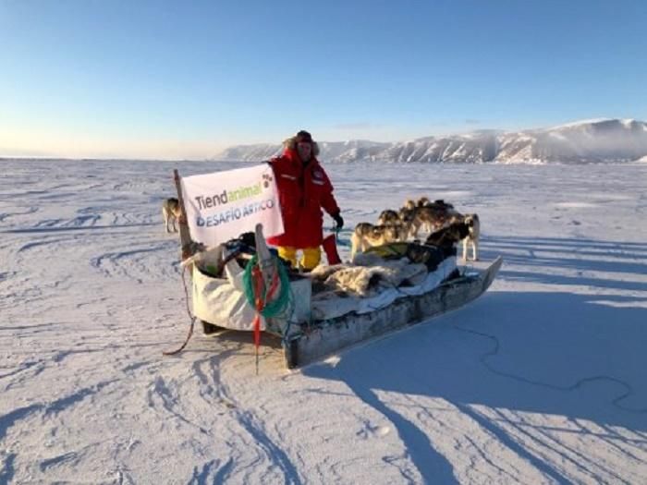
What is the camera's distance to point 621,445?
2.61 metres

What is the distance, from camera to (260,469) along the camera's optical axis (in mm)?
2363

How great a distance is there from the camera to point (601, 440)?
2654 mm

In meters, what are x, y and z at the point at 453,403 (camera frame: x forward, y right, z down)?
(3.03, 0.73, 0.90)

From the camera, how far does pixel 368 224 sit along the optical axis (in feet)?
23.1

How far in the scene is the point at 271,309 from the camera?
326 centimetres

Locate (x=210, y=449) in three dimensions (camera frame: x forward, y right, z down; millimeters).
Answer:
(2504, -526, 962)

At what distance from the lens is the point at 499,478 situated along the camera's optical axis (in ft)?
7.64

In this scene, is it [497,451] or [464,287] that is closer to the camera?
[497,451]

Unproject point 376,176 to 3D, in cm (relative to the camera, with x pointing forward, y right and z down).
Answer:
(2919, 288, -355)

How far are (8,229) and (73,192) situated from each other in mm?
7960

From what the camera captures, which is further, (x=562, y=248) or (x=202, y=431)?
(x=562, y=248)

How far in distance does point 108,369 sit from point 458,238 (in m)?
3.95

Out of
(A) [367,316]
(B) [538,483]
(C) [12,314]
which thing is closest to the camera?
(B) [538,483]

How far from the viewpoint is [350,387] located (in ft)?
10.4

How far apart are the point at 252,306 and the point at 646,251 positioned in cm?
675

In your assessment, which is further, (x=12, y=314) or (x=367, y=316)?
(x=12, y=314)

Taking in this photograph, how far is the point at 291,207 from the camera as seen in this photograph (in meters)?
4.51

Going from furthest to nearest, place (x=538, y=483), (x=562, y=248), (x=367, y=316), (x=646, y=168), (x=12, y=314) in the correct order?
(x=646, y=168)
(x=562, y=248)
(x=12, y=314)
(x=367, y=316)
(x=538, y=483)

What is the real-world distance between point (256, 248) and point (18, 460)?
1.59 meters

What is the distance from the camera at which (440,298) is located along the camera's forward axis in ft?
14.5

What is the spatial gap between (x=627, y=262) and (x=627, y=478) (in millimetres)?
5313

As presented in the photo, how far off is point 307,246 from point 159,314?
1377 mm
